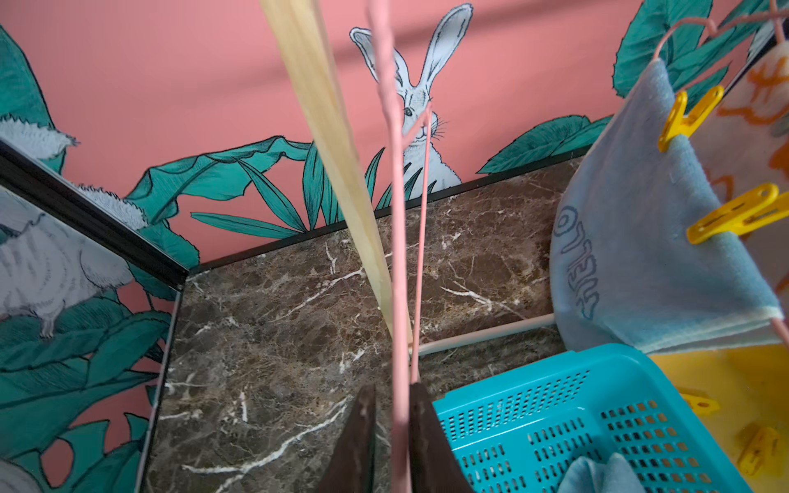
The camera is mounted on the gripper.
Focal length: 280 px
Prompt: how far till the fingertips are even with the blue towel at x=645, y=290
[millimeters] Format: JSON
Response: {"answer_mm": 139}

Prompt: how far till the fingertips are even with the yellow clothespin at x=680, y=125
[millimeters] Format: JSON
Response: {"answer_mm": 184}

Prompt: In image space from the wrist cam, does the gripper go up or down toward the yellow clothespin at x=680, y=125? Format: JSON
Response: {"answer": "up"}

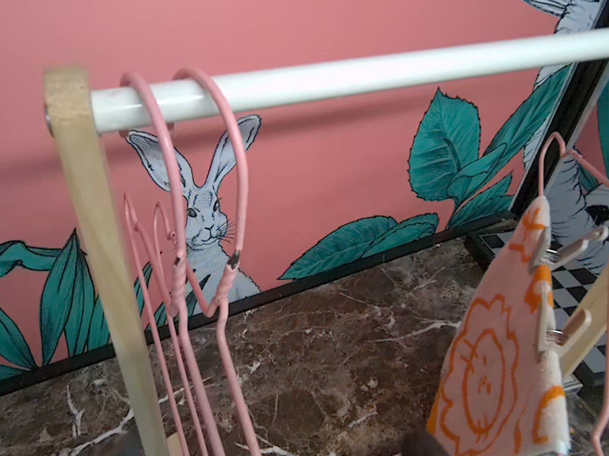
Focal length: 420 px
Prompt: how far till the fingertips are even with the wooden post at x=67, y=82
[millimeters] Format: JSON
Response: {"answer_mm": 65}

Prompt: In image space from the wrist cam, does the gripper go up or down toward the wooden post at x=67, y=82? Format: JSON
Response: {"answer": "up"}

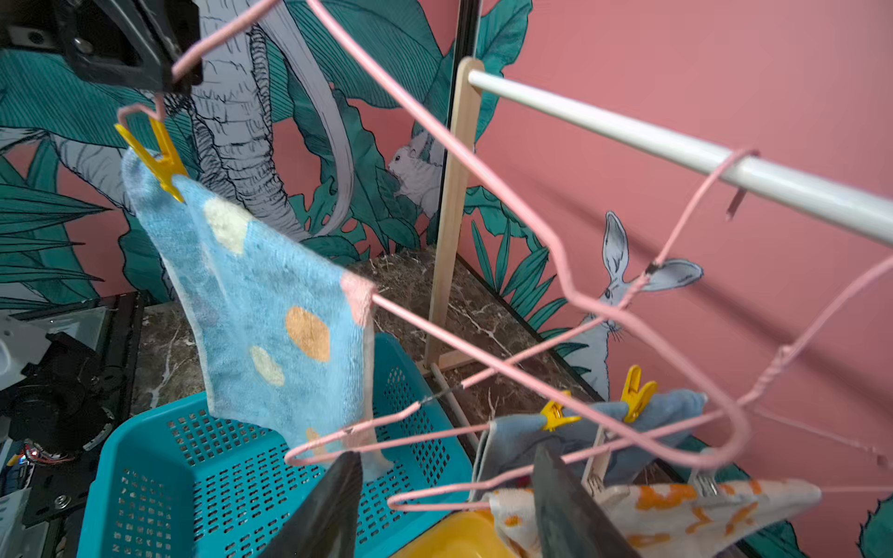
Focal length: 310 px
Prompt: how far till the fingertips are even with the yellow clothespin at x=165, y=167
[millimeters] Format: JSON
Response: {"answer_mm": 170}

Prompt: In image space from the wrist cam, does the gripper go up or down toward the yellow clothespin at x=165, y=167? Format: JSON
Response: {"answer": "up"}

